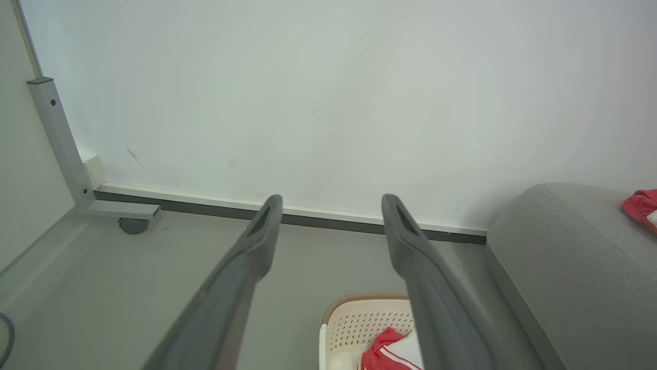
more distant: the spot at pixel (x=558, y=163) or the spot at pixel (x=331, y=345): spot at pixel (x=558, y=163)
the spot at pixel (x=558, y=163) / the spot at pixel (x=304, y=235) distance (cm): 81.4
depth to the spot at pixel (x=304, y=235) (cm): 78.4
